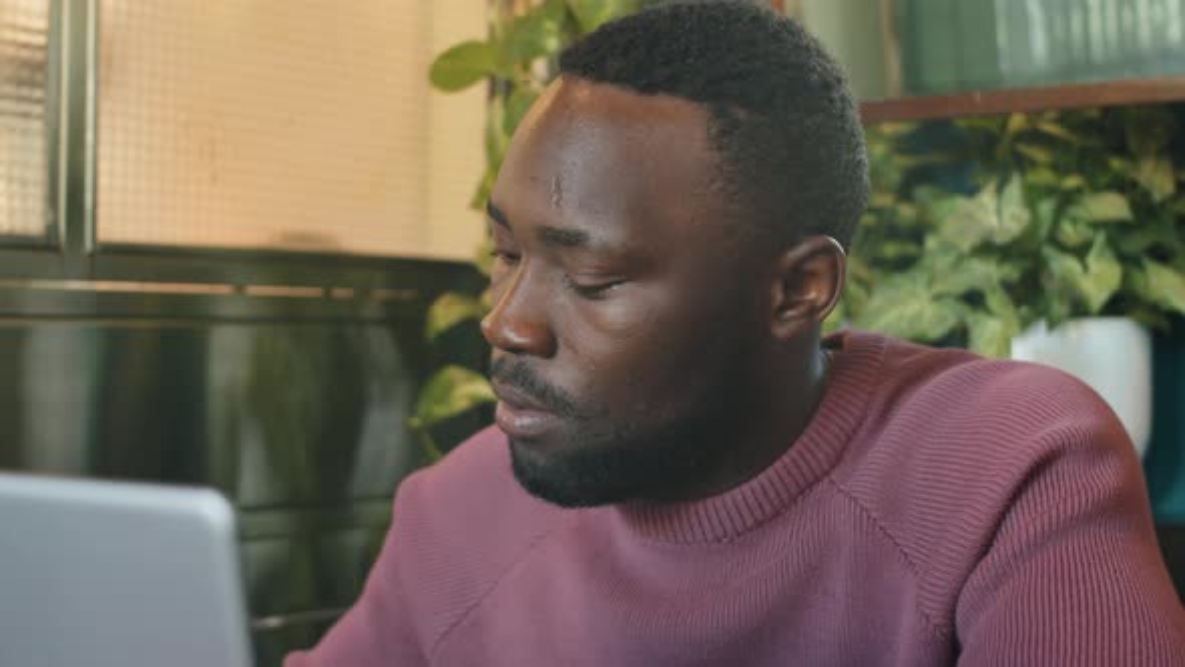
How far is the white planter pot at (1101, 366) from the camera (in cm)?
203.1
